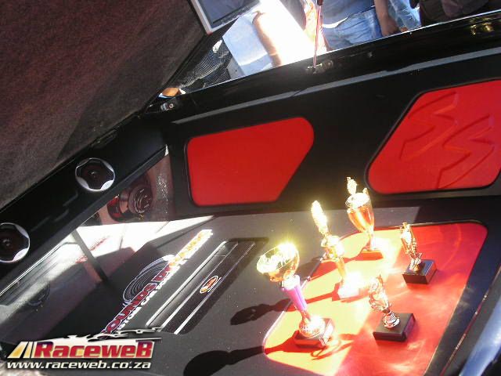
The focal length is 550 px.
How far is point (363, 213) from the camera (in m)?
1.598
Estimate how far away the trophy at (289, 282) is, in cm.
141.9
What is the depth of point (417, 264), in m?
1.436
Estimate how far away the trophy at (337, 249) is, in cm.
150.9
